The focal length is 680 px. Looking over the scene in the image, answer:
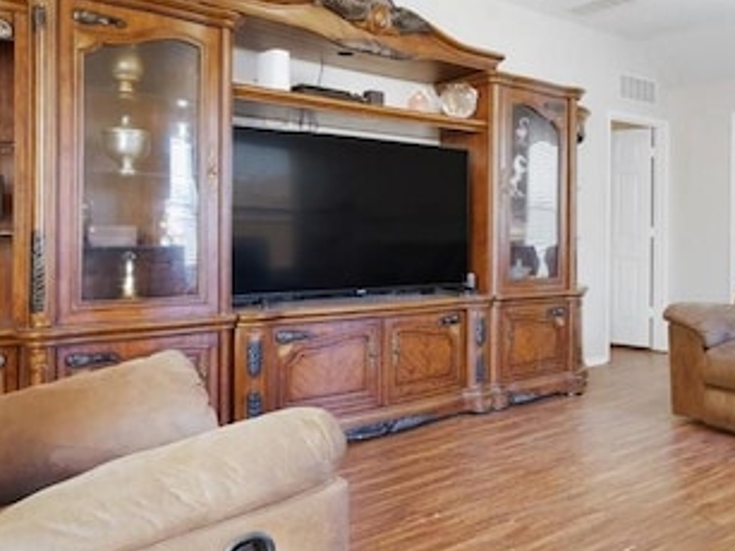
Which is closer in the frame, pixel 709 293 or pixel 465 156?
pixel 465 156

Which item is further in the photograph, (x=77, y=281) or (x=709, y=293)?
(x=709, y=293)

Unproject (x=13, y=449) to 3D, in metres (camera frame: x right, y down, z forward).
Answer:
(-0.69, 0.34, 1.60)

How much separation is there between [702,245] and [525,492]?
388 centimetres

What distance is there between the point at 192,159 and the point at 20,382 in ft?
3.69

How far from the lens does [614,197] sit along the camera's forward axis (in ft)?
20.3

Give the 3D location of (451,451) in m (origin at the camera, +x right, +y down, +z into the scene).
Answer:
(0.45, 0.88, 3.45)

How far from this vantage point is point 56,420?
165 cm

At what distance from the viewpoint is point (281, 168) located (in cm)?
368

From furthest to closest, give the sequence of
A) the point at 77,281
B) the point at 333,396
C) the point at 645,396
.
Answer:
the point at 645,396
the point at 333,396
the point at 77,281

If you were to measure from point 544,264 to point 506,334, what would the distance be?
60 cm

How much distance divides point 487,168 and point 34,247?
7.86 feet

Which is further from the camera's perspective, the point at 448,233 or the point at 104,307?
the point at 448,233

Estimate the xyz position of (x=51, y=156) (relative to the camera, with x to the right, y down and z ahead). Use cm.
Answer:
(-120, -49, 300)

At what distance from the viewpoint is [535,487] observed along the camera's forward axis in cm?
289

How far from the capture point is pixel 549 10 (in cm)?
490

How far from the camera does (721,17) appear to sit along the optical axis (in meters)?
4.70

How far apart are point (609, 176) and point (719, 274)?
135 centimetres

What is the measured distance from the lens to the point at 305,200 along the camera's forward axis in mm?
3753

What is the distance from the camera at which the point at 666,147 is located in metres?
5.88

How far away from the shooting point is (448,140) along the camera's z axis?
4.38 meters

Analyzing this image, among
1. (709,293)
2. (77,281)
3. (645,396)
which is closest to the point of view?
(77,281)

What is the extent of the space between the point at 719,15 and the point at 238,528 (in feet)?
16.7
